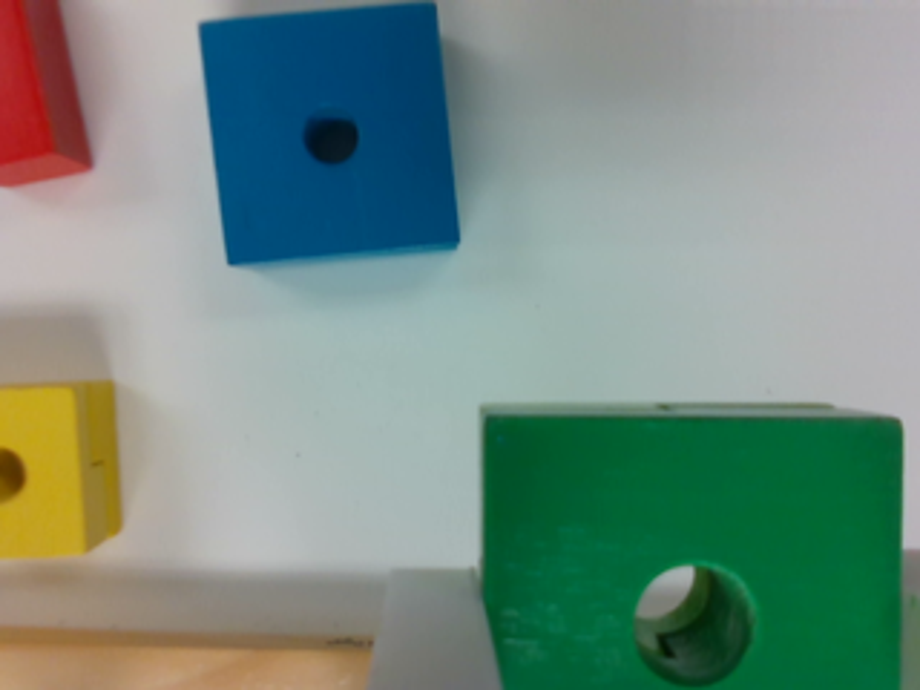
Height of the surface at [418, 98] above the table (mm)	29
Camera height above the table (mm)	290
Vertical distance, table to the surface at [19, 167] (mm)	18
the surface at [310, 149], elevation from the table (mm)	25
